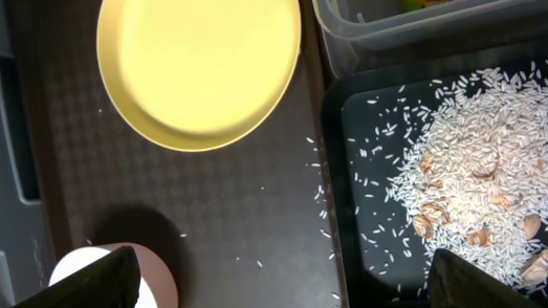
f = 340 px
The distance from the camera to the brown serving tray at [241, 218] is 30 cm.
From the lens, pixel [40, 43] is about 34 cm away.
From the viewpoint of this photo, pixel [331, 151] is 26 cm away.
